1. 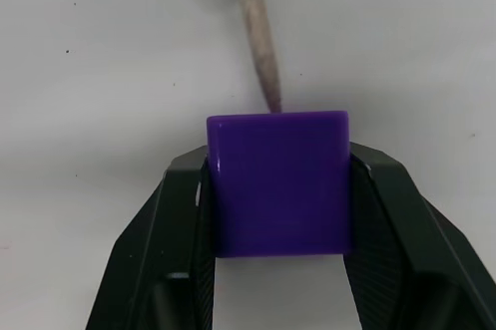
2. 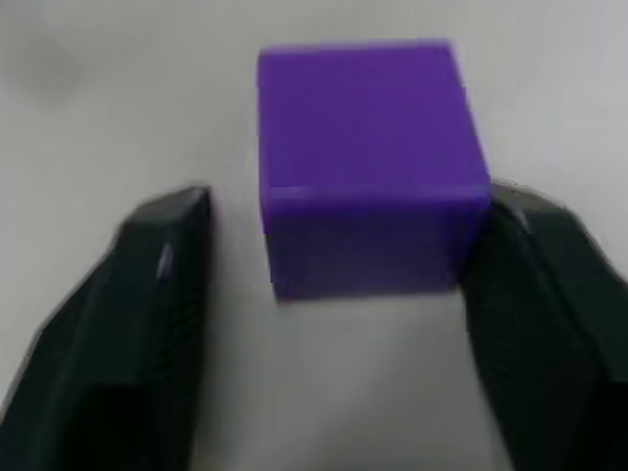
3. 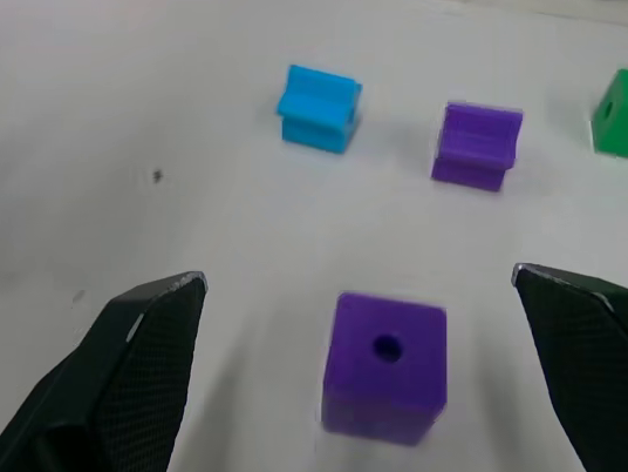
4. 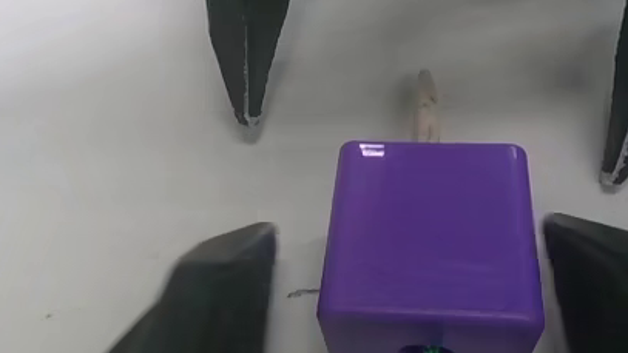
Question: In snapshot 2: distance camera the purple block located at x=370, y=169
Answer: 3.0 inches.

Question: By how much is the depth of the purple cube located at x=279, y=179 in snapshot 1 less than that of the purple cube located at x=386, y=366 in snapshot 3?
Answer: 1.2 inches.

